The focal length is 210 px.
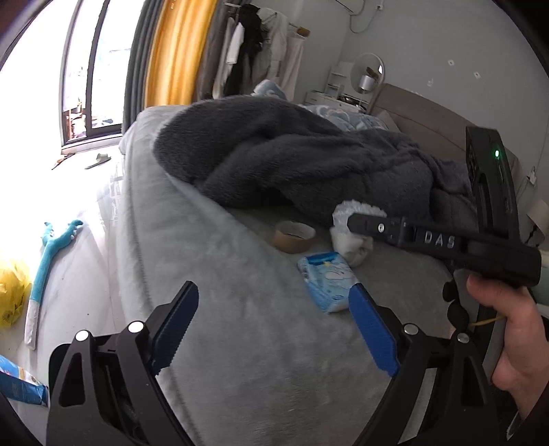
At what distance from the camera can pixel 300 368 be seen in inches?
5.40

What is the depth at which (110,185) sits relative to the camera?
970 millimetres

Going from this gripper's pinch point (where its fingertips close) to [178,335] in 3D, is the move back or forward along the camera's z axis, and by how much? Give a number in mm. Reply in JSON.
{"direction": "back", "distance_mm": 50}

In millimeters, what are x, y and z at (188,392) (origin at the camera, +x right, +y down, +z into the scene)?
(-62, 120, 110)

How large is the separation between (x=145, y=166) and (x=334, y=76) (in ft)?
8.622

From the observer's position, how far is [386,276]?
0.261 meters

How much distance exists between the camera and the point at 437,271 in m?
0.306

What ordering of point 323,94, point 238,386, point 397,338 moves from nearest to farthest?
point 397,338
point 238,386
point 323,94

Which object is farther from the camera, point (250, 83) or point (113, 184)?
point (250, 83)

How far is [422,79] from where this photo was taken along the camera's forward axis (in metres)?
1.283

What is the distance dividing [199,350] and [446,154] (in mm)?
1929

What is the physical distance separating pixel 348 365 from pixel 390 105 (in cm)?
219.3

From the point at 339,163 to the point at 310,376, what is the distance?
0.819 ft

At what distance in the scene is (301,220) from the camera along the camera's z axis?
32.5 centimetres

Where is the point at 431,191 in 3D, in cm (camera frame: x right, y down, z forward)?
(35.2, -8.0, 36.6)

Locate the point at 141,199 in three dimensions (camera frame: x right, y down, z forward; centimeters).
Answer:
(-20.3, -4.3, 27.9)

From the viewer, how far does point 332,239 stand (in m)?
0.268

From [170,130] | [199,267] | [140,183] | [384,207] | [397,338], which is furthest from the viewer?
[140,183]

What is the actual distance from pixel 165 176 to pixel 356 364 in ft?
1.276

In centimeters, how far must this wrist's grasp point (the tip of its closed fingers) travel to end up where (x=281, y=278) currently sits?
8.7

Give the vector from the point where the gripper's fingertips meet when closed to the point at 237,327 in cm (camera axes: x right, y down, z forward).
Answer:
(-2.9, 4.7, 2.8)

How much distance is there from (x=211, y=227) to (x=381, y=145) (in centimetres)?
44.2

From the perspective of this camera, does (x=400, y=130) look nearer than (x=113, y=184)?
No

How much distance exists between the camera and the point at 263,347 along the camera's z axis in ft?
0.488

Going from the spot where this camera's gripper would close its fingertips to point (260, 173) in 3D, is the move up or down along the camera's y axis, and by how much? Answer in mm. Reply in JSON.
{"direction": "up", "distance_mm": 98}

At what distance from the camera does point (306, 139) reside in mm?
267
